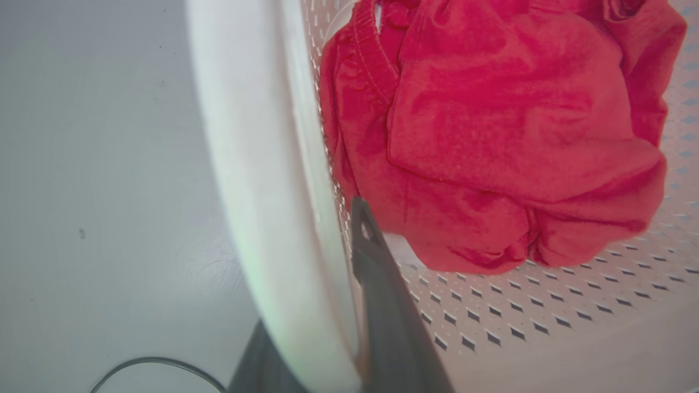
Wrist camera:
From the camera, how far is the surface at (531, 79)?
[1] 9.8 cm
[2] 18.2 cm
[2] 18.2 cm
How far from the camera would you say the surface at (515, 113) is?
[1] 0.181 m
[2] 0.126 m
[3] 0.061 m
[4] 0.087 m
[1] 0.181 m
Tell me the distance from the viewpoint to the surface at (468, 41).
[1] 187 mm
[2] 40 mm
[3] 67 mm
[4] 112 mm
[1] 187 mm
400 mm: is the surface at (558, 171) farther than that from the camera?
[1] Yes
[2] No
[2] No
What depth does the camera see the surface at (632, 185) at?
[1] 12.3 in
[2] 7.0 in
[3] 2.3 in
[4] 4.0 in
[2] 7.0 in
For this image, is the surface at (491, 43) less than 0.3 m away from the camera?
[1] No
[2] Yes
[2] Yes
